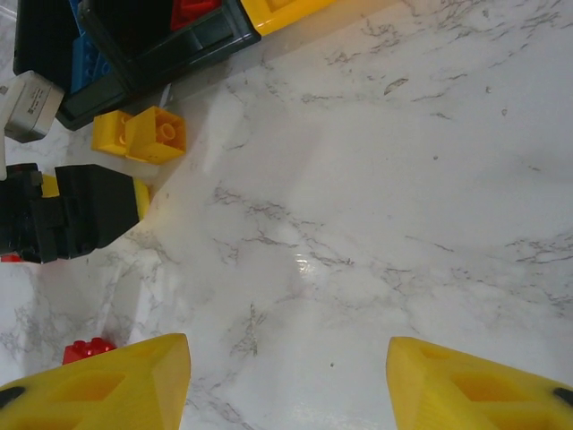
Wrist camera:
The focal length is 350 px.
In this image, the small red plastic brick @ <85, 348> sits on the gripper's left.
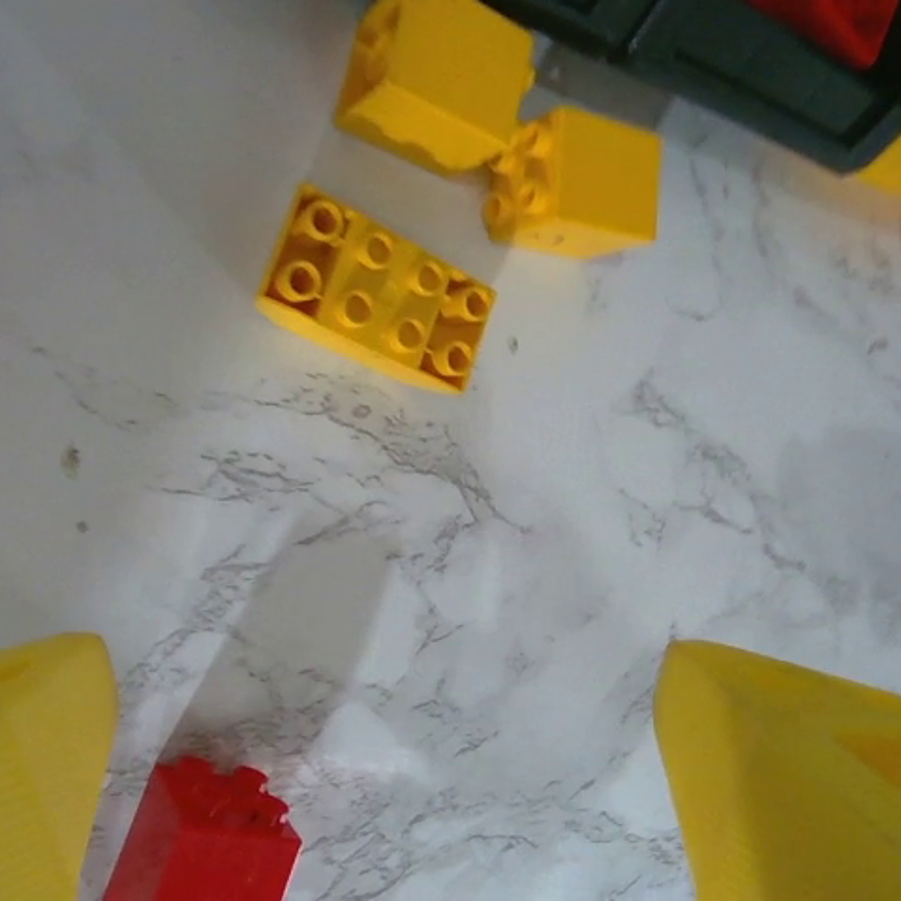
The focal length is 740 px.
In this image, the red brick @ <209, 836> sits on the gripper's left.
